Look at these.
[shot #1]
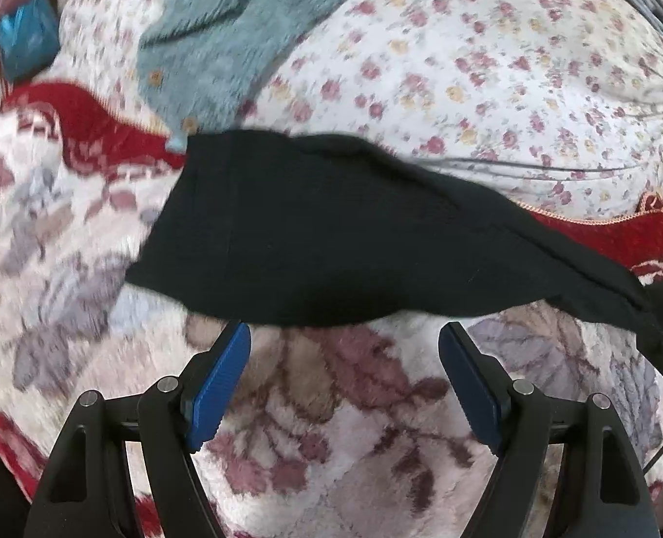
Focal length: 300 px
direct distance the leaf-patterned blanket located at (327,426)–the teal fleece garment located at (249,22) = 467 mm
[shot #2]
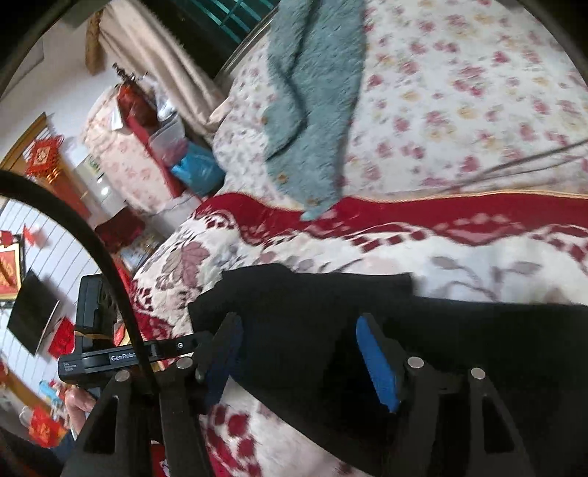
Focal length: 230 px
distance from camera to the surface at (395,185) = 358 mm
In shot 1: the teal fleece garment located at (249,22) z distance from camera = 300 mm
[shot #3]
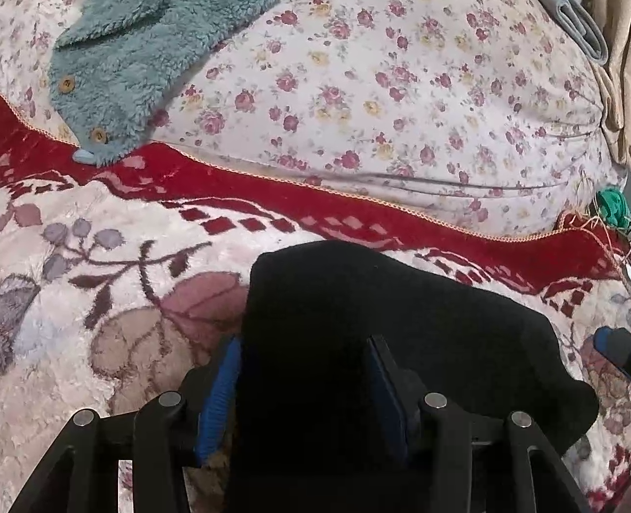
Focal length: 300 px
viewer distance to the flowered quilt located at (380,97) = 376 mm
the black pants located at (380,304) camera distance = 149 mm
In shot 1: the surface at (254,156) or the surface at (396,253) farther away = the surface at (254,156)
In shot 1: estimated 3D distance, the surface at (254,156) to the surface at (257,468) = 295 mm
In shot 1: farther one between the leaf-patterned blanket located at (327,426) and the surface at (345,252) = the surface at (345,252)
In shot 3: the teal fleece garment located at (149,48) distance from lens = 282 mm
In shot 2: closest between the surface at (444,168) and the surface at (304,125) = the surface at (444,168)
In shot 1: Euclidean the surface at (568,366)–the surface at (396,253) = 178 mm
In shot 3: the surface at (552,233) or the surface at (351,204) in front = the surface at (351,204)
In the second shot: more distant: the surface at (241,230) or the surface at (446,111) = the surface at (241,230)
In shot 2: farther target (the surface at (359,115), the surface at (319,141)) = the surface at (319,141)
